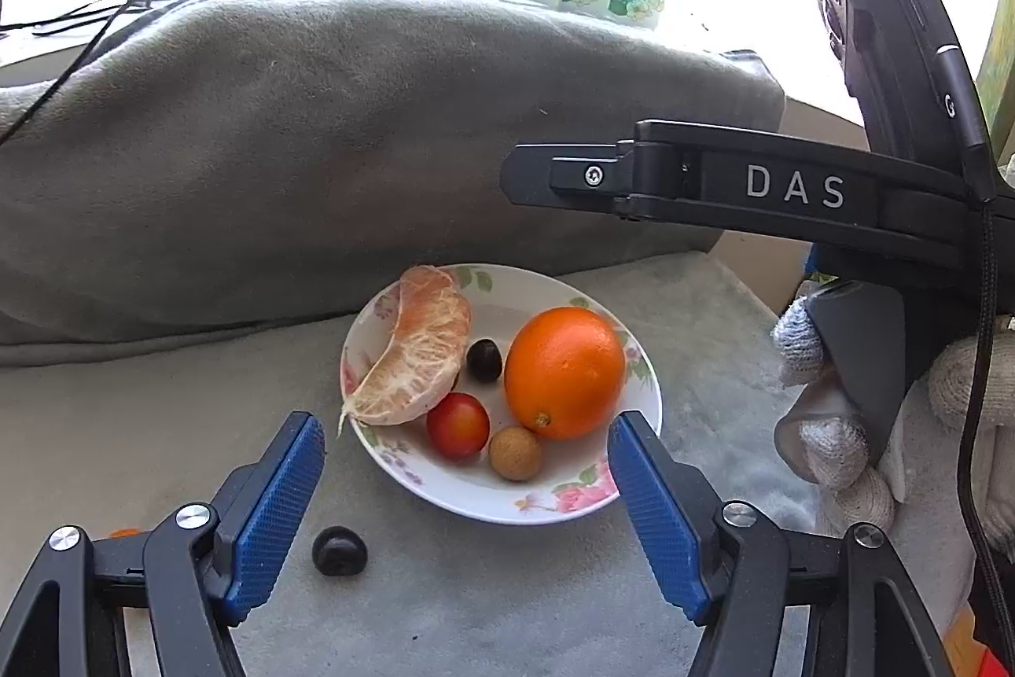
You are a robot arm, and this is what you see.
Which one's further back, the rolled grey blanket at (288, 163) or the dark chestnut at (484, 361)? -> the dark chestnut
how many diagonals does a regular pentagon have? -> a regular pentagon has five diagonals.
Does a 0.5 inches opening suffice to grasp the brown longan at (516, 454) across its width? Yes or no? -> no
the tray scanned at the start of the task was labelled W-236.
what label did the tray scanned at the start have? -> it was W-236
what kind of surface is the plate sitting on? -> a soft grey fabric
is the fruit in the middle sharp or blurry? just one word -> sharp
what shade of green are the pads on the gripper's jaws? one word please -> blue
